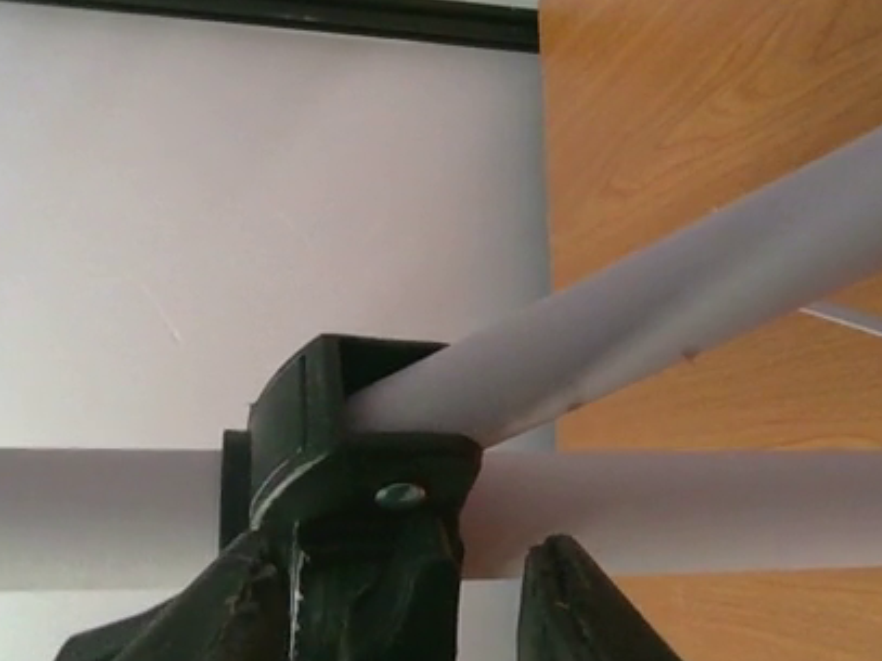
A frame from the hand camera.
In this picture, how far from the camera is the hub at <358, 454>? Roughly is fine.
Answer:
0.09 metres
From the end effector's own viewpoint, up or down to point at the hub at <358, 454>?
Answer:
Up
